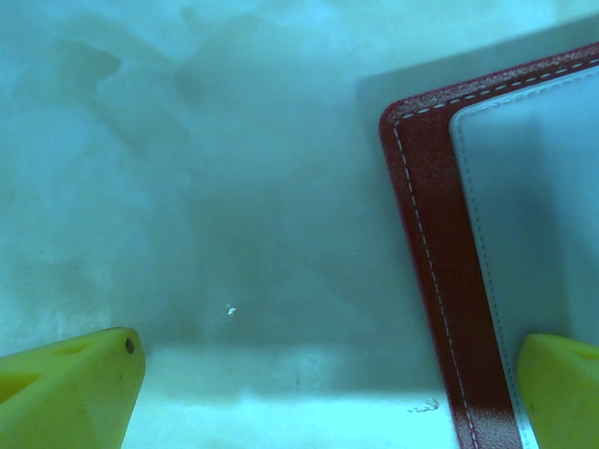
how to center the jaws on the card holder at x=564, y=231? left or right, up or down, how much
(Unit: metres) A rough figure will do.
Right: 0.05 m, then up: 0.03 m
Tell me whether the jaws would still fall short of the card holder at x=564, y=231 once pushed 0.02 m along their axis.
Nope
